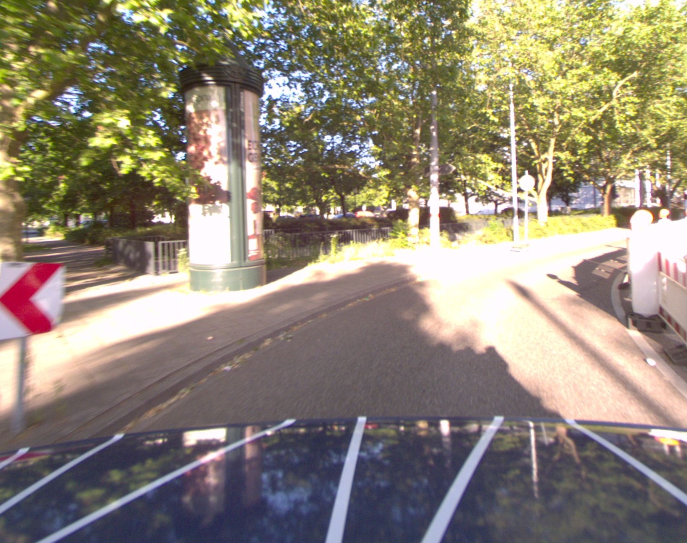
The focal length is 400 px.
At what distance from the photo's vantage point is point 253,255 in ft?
26.9

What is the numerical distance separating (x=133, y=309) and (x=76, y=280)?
5759mm

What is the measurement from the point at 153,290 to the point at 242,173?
12.2ft

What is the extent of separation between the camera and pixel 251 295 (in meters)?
8.13

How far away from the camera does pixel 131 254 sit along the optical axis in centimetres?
1210

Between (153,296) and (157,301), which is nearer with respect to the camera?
(157,301)

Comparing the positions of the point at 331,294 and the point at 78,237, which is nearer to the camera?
the point at 331,294

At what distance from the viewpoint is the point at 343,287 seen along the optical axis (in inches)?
354

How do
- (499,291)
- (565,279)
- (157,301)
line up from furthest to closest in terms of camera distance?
(565,279) → (499,291) → (157,301)

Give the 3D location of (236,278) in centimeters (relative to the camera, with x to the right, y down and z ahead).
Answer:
(-206, 10, 798)

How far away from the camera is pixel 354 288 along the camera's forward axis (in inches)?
346

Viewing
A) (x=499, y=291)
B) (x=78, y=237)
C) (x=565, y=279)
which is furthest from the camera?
(x=78, y=237)

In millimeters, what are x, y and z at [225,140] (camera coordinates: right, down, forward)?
(-2255, -2501, 7545)

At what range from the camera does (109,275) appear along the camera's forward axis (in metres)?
12.5

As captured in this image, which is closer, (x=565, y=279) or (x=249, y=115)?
(x=249, y=115)

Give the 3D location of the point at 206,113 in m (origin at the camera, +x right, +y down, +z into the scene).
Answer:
(-2.61, -3.01, 7.48)

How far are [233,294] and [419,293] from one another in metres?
3.77

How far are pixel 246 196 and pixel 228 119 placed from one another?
150 cm

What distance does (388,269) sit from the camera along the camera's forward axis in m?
11.4

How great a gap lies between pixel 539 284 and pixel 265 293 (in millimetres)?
6236

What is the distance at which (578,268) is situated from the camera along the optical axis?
11662 mm

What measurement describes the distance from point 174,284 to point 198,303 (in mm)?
2854

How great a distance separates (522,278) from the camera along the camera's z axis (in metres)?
10.1
